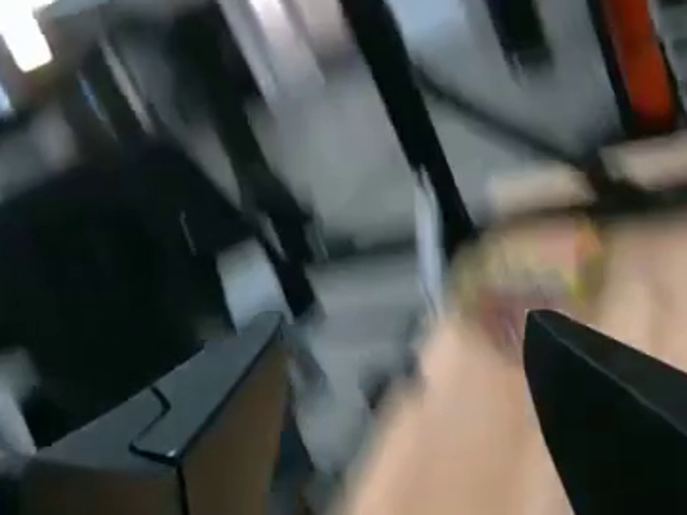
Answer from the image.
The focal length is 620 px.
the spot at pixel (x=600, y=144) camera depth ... 9.1 feet.
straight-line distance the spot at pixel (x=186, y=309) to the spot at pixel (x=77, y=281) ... 0.8 feet.
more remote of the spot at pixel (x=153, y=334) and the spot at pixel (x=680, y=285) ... The spot at pixel (x=153, y=334).
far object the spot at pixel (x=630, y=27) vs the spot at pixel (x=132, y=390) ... The spot at pixel (x=630, y=27).
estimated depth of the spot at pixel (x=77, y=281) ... 4.2 feet.
